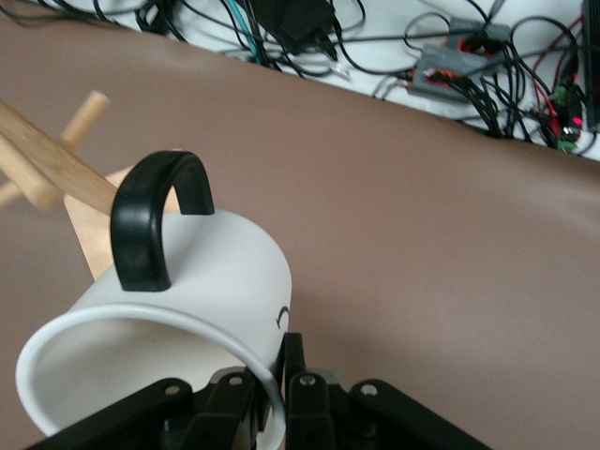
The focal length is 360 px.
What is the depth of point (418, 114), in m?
0.53
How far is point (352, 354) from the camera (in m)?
0.46
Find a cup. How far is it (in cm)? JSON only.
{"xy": [122, 353], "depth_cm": 16.5}
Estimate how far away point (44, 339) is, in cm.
11.7
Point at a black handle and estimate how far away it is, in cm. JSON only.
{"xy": [136, 216], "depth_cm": 10.9}
